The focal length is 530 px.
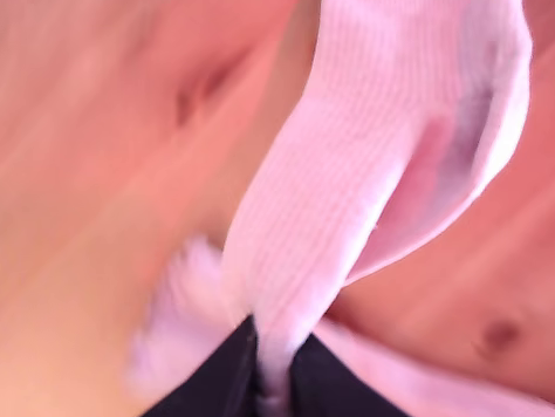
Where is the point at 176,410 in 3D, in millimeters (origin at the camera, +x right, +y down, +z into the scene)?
(-16, 33, 85)

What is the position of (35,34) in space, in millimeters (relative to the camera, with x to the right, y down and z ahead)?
(-107, -77, 232)

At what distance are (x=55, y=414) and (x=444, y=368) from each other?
0.189m

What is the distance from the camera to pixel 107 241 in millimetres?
244

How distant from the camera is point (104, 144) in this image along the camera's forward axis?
239 mm

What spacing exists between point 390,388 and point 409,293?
0.147 feet

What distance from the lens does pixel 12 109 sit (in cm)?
23.6

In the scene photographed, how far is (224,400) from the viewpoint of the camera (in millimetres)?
89

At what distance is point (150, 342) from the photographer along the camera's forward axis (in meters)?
0.250

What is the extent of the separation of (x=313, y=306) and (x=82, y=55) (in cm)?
17.4

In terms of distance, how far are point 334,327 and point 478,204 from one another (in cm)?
8.7

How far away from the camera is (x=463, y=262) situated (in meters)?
0.251

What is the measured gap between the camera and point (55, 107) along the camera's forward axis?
0.236 meters

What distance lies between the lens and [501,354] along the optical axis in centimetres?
25.7

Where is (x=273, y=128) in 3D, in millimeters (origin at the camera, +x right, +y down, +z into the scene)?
(-2, -36, 240)

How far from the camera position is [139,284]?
0.247 metres

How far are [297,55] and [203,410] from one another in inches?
7.20
